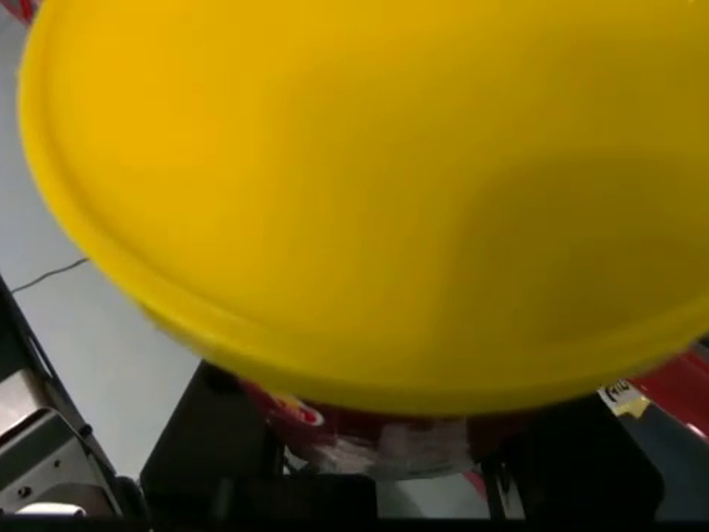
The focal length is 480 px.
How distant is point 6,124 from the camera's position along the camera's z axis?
1737 mm

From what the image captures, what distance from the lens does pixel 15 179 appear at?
1.60 m

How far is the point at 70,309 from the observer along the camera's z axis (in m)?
1.36

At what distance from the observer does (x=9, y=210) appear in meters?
1.55

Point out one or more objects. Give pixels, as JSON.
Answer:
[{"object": "soft yellow lid", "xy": [408, 192]}]

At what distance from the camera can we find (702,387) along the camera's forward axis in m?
0.24

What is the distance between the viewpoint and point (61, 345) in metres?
1.31

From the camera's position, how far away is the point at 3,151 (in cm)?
167.1

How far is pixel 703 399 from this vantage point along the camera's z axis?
238 millimetres
